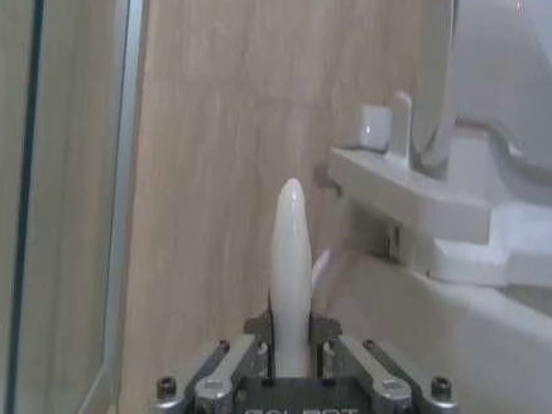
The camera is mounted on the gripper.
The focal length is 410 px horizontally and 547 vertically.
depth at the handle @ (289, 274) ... 18.6 centimetres
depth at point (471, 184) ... 50.9 centimetres
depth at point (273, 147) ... 79.5 centimetres
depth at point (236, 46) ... 79.1 centimetres
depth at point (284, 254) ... 18.8 centimetres
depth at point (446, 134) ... 49.7 centimetres
